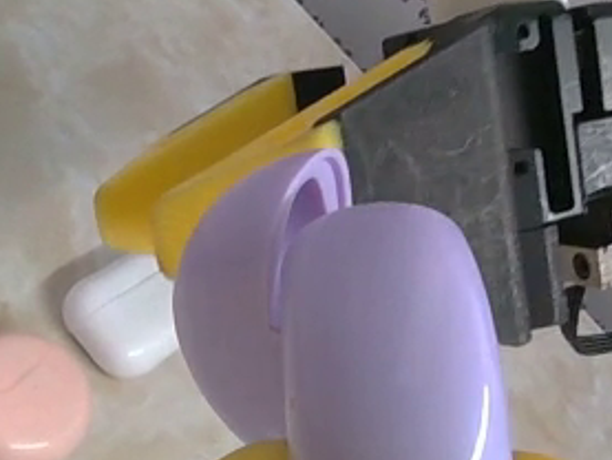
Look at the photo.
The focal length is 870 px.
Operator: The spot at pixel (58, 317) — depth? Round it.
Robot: about 0.35 metres
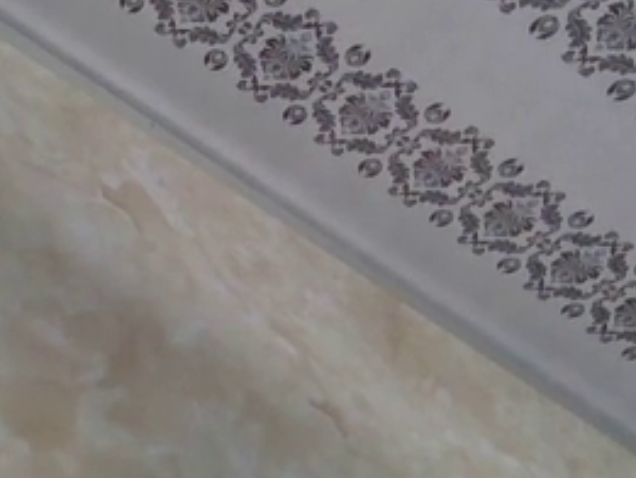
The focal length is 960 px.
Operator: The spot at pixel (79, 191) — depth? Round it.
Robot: about 0.49 metres
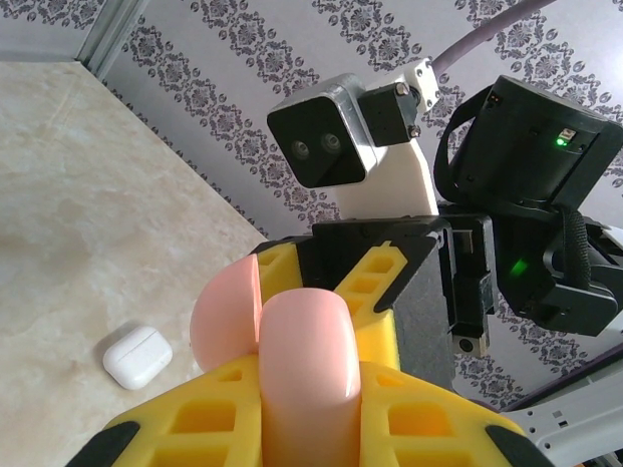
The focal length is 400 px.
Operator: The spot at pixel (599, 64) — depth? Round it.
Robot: about 0.54 metres
